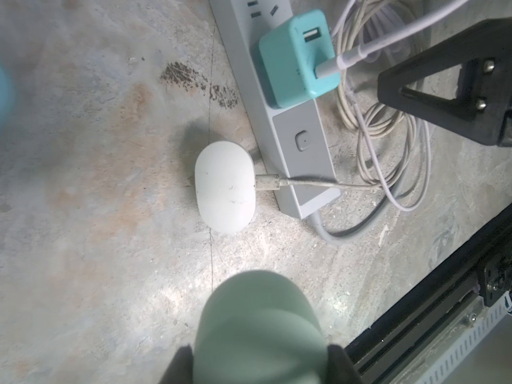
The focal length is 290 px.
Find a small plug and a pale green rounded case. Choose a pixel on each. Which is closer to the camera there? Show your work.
Small plug: at (268, 183), depth ≈ 20.9 cm
Pale green rounded case: at (257, 312), depth ≈ 8.2 cm
Comparison: 8.2 < 20.9
Closer to the camera: pale green rounded case
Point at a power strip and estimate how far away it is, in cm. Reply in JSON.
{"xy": [295, 163], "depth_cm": 21.3}
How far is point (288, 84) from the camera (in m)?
0.168
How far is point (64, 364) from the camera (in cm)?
19.0
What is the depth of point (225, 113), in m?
0.216
